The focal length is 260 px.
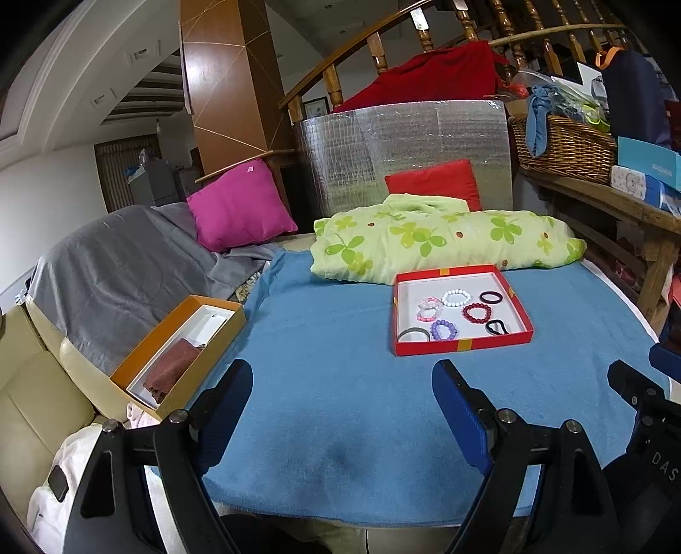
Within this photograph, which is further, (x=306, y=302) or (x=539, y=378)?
(x=306, y=302)

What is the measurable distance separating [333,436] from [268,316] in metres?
0.41

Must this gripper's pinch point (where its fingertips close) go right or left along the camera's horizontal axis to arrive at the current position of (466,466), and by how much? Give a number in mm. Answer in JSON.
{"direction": "right", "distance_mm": 164}

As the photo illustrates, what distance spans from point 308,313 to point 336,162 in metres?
0.85

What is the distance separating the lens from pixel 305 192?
4.131 ft

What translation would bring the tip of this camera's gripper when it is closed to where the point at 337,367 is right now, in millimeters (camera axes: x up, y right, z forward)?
(-102, -4, 339)

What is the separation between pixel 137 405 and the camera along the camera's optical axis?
40.3 cm

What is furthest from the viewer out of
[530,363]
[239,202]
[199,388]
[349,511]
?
[239,202]

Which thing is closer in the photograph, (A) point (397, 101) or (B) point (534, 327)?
(B) point (534, 327)

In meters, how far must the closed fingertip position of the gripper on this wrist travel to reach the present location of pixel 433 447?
0.27

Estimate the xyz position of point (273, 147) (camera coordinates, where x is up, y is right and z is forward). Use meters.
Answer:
(0.661, -0.302, 1.033)

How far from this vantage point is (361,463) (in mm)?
303

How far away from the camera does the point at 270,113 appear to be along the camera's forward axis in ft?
3.26

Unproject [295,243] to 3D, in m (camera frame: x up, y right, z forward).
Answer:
(0.189, -0.170, 0.975)

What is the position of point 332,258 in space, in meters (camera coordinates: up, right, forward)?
(0.092, -0.021, 0.708)

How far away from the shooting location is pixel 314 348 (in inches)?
20.77

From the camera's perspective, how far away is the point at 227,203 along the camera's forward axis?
3.012 ft

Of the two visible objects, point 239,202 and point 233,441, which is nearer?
point 233,441

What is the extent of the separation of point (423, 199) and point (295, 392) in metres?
0.87

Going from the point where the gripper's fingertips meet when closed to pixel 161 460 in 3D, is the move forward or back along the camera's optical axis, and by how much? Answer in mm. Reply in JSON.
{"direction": "back", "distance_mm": 81}

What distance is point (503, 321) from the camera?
453 millimetres

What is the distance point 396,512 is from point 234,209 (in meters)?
1.02

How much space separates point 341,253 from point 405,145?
28.86 inches

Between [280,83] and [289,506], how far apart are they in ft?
5.52

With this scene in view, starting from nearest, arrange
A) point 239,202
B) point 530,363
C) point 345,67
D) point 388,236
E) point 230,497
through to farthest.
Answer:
point 230,497, point 530,363, point 388,236, point 239,202, point 345,67

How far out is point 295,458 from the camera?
0.32 m

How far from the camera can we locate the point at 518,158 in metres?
0.89
